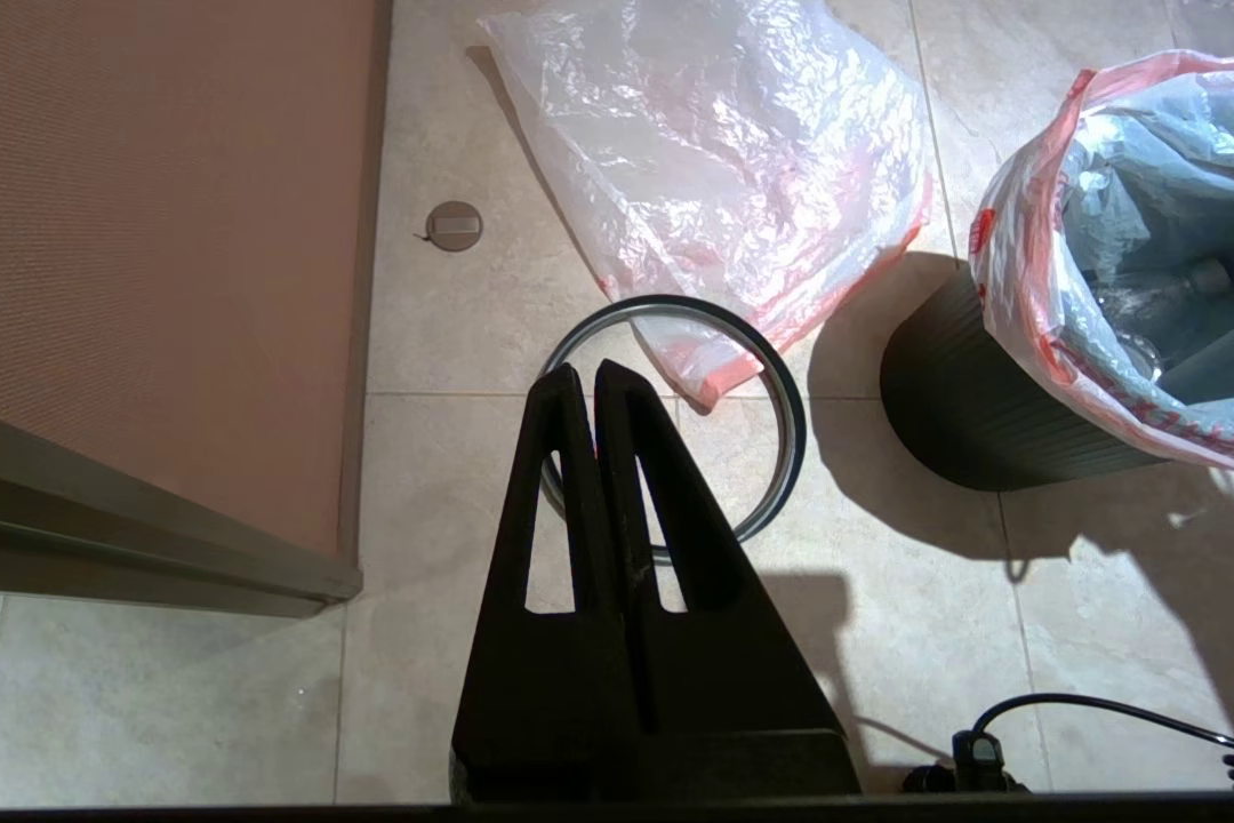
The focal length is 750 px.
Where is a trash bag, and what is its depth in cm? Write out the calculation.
Pixel: (721, 118)
Edges: (543, 174), (928, 174)
Size in pixels = 928 - 543 = 385 px
Real size ~ 41.0 cm
Distance = focal length * real size / size in pixels = 750 * 41.0 / 385 = 79.9 cm
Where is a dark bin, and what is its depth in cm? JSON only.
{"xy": [985, 426], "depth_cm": 60.1}
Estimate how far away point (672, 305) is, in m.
0.744
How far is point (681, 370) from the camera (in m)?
0.735
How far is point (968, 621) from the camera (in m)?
0.682
